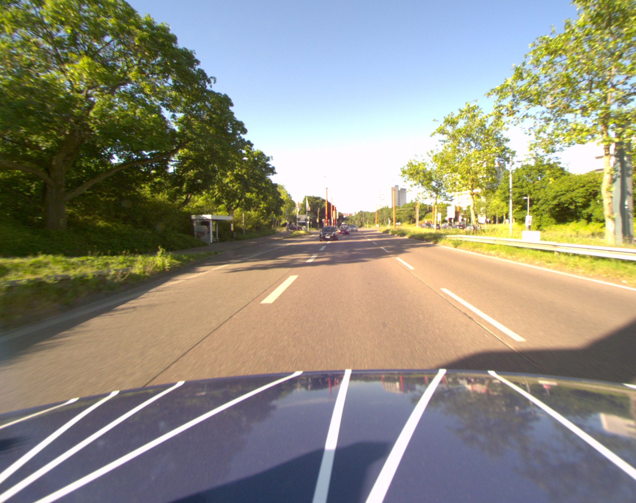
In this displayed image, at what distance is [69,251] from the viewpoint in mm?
12189

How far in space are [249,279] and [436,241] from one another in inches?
574

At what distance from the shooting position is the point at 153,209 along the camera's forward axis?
68.4 ft

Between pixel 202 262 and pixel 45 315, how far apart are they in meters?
8.04

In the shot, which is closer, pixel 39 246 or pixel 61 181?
pixel 39 246

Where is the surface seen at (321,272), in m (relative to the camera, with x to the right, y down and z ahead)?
(0.18, 0.75, 10.12)

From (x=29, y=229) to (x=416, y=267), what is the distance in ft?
49.0

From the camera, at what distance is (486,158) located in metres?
19.2

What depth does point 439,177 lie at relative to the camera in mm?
31981

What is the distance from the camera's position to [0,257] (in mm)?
10057

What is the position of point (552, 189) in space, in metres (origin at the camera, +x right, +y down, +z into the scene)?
(36.30, -9.47, 38.50)

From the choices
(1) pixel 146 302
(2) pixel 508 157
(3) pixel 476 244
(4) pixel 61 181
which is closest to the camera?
(1) pixel 146 302

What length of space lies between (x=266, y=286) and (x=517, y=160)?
20.9 metres

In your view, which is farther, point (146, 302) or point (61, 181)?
point (61, 181)

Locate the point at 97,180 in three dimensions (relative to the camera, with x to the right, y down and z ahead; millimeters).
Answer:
(-9620, -3215, 13346)

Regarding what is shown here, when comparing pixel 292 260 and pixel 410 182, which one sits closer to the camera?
pixel 292 260

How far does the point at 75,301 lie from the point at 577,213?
5892 cm

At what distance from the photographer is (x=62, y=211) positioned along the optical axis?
12.6 metres

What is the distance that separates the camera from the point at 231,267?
41.4 ft

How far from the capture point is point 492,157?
18564 mm

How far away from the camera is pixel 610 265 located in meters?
7.10

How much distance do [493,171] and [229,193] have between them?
21.4 metres

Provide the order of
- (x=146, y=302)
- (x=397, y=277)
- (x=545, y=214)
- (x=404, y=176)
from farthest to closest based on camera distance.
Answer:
(x=545, y=214)
(x=404, y=176)
(x=397, y=277)
(x=146, y=302)
